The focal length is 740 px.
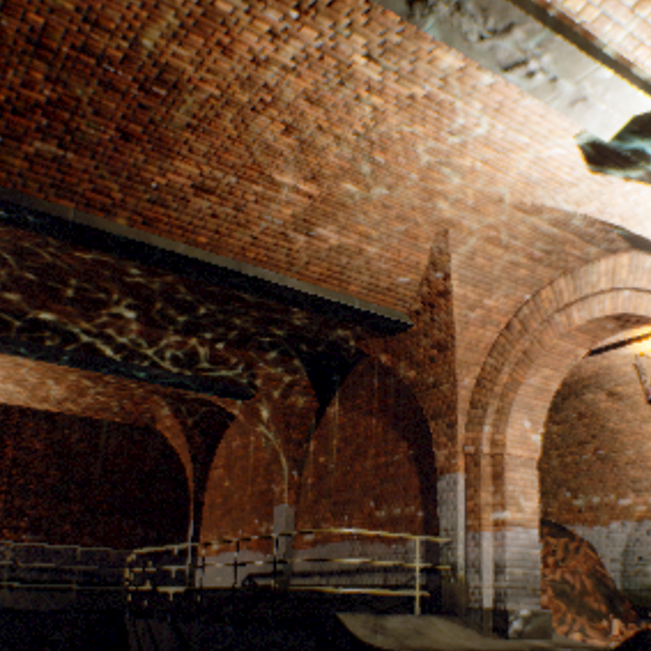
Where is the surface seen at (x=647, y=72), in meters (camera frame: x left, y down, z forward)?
(-2.54, -1.94, 5.83)

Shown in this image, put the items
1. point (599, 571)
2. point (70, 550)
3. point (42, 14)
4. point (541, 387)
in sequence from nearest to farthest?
point (42, 14)
point (541, 387)
point (599, 571)
point (70, 550)

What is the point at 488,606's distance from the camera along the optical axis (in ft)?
31.1

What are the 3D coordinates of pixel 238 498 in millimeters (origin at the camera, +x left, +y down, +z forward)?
(1951, 4042, 16723)

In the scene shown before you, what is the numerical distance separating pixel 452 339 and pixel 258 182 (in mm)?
3716

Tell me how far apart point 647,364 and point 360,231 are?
258 inches

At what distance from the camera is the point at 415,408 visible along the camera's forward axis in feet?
39.2

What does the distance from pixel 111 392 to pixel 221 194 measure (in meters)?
9.52

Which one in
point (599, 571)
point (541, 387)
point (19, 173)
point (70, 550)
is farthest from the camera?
point (70, 550)

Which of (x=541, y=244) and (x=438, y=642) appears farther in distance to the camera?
(x=541, y=244)

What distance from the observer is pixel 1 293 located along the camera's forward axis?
11.5 m

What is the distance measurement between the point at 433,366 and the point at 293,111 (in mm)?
4905

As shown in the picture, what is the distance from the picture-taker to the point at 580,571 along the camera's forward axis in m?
13.0

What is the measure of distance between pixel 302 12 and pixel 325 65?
69cm

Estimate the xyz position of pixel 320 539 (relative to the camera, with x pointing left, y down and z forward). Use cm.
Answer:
(5, 404, 1339)

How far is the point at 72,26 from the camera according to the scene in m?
6.34

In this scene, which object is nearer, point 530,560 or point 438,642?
point 438,642

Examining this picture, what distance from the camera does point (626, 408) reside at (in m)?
13.5

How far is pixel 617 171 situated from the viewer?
7225mm

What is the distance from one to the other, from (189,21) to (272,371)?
828 centimetres

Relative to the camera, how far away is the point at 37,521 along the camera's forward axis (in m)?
16.4

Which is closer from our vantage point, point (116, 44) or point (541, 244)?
point (116, 44)

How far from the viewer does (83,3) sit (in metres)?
6.08
